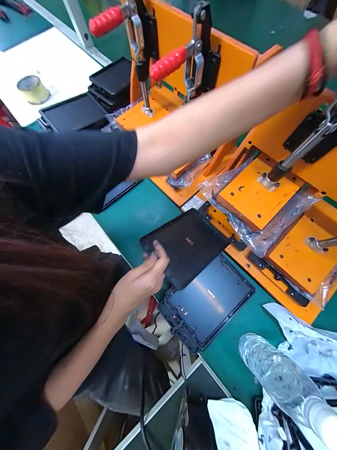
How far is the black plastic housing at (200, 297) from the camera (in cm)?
32.3
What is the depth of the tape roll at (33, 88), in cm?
55.8
